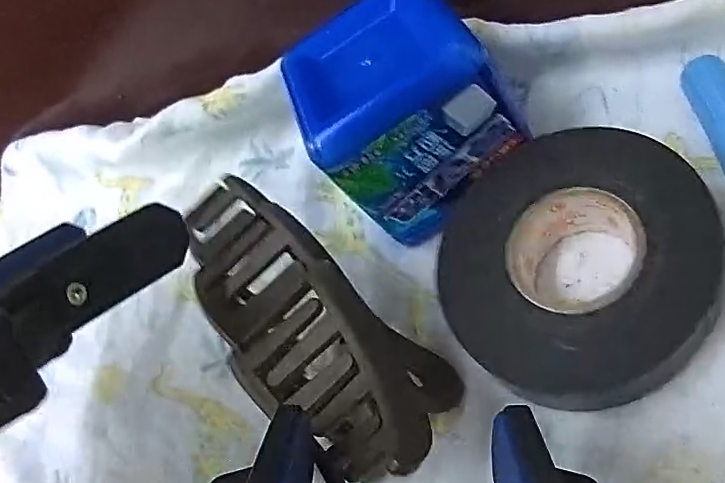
What's the grasp width for the blue carton? Measure in mm. Use a full sentence.
To fit around the blue carton, the fingers should spread 51 mm.
Compute the norm of the vector from the black tape roll located at (609, 355) to the blue carton located at (404, 106). Measure in mm. Use a full sentence.
From the black tape roll located at (609, 355) to the blue carton located at (404, 106) it is 77 mm.
How far from the camera would you say the blue carton is? Measure in mm. Use a full sentence.
The blue carton lies at roughly 150 mm from the camera.
Please tell me the depth of the black tape roll as seen from the camera. Measure in mm. Use a full sentence.
From where the picture was taken, the black tape roll is about 133 mm away.
